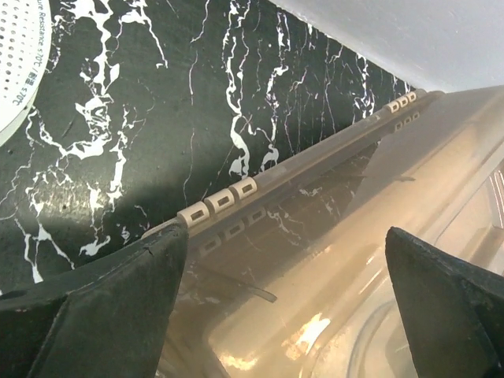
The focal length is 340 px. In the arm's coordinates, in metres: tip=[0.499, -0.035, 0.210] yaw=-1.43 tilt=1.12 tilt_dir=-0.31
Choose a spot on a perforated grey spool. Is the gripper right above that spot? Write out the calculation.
Perforated grey spool: pixel (5, 24)
Where the gripper would land: (139, 224)
Error right in the image: about -0.096 m
Error up in the image: about 0.113 m
Image right, in the arm's axes = (cos(yaw), sin(yaw)) = (cos(-1.43), sin(-1.43)) = (0.140, -0.990)
Image up, in the arm's axes = (-sin(yaw), cos(yaw)) = (0.990, 0.140)
Move = error right * image right + error up * image up = -0.096 * (0.140, -0.990) + 0.113 * (0.990, 0.140) = (0.098, 0.111) m
Target = tip + move = (0.499, -0.035) + (0.098, 0.111) = (0.597, 0.076) m
Distance to move = sqrt(0.098^2 + 0.111^2) = 0.148 m
Lined up (within 0.02 m)? 0.148 >= 0.02, so no
